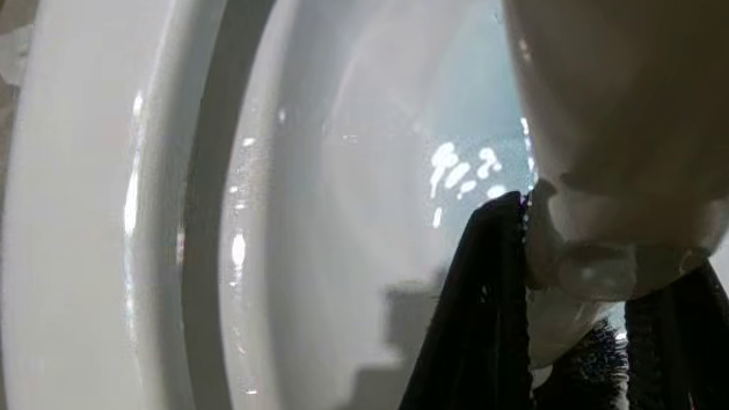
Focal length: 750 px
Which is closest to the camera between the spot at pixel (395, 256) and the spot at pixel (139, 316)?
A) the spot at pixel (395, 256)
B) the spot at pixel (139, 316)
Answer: B
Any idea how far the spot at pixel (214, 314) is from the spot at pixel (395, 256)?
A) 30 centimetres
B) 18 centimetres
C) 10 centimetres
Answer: C
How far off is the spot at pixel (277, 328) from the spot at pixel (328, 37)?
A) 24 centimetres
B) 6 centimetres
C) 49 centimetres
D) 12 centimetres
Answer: D
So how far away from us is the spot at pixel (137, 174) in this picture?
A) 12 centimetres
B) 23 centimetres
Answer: B
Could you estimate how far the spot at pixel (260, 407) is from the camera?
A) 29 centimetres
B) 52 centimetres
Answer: A
